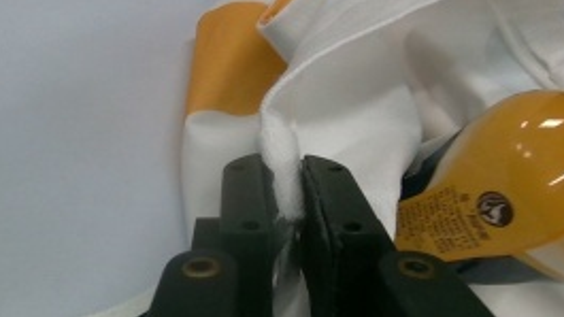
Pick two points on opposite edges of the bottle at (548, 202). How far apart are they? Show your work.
Real size: about 5.5 cm
Endpoints: (532, 91), (560, 278)
Size in pixels = sqrt((560 - 532)^2 + (278 - 91)^2) = 189 px
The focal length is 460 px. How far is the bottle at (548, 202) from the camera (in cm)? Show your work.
Depth = focal length * real size / size in pixels = 460 * 5.5 / 189 = 13.4 cm
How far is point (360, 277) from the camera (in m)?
0.078
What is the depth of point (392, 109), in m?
0.166
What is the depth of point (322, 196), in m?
0.091
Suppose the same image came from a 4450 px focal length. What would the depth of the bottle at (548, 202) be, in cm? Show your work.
Depth = focal length * real size / size in pixels = 4450 * 5.5 / 189 = 129.5 cm
